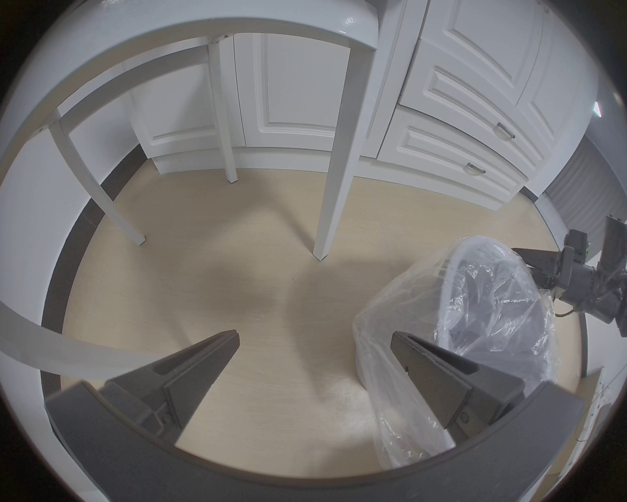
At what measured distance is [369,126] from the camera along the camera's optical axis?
0.387 meters

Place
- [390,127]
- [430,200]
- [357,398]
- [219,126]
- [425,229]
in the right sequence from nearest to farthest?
[357,398], [219,126], [390,127], [425,229], [430,200]

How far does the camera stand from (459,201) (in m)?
0.576

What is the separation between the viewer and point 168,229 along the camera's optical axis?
1.226 ft

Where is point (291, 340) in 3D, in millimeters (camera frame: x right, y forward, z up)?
(-39, 285, -162)

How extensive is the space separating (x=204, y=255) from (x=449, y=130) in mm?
749

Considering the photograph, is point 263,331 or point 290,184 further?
point 290,184

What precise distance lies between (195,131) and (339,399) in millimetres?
745

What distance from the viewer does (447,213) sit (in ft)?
1.707

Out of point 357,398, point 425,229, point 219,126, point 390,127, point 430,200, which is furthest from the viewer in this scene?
point 430,200

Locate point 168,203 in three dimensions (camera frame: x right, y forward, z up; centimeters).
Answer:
(-45.6, 41.8, 15.2)

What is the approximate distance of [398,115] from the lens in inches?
13.55

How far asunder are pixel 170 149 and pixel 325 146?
0.512 meters

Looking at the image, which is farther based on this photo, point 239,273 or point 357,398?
point 239,273

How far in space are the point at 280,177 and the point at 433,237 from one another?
0.511 m

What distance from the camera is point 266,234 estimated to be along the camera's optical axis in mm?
395

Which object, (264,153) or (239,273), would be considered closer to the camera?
(239,273)

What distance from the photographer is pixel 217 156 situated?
1.521 ft

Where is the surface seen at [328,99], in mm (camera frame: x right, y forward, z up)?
(36, 331, 375)

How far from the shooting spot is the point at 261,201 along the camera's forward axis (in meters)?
0.448

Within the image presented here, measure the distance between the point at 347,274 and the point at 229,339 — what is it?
12.00 inches

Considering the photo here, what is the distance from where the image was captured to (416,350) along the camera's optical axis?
65mm

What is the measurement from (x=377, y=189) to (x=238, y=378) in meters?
0.624
